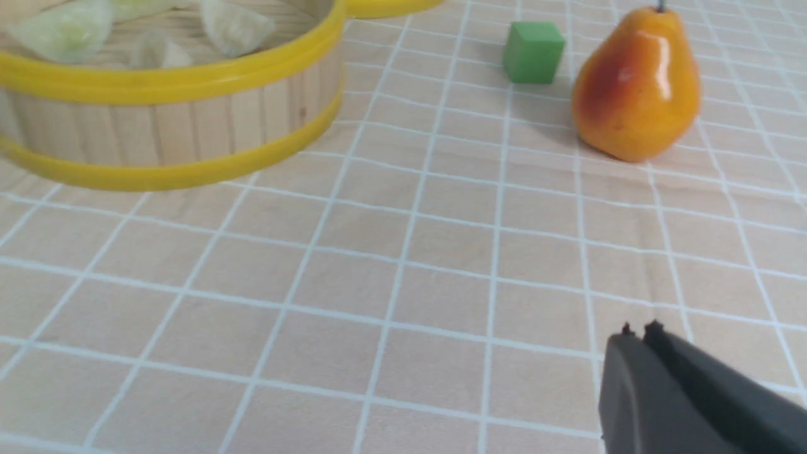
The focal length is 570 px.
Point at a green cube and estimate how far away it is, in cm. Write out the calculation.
Pixel: (533, 49)
Endpoints: (504, 51), (562, 53)
Span in pixels = sqrt((562 - 504)^2 + (53 - 51)^2) = 58 px
Physical span: about 4.5 cm
Depth = focal length * physical span / span in pixels = 570 * 4.5 / 58 = 44.2 cm
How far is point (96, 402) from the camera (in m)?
0.232
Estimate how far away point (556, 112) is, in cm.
43.1
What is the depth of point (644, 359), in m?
0.088
